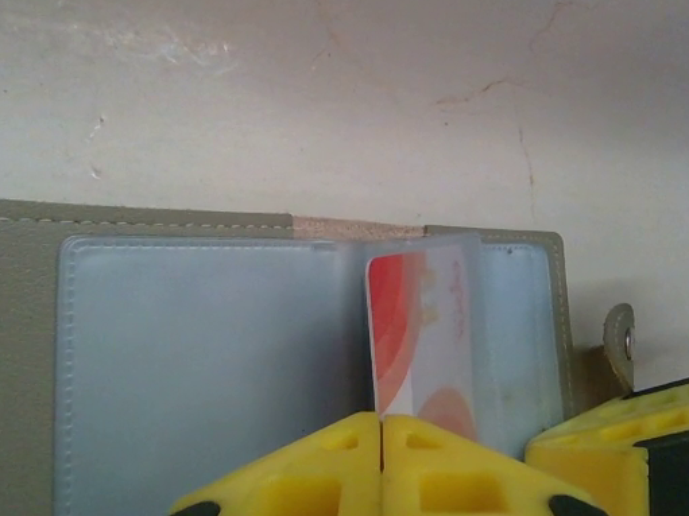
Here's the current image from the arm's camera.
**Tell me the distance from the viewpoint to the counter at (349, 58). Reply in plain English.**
The distance between the camera and the counter at (349, 58) comes out to 14.7 cm.

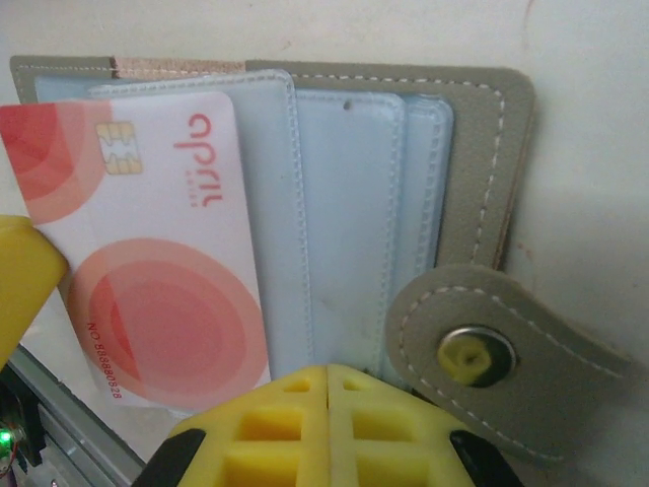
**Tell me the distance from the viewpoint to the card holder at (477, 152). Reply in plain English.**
The distance between the camera and the card holder at (477, 152) comes out to 6.8 cm.

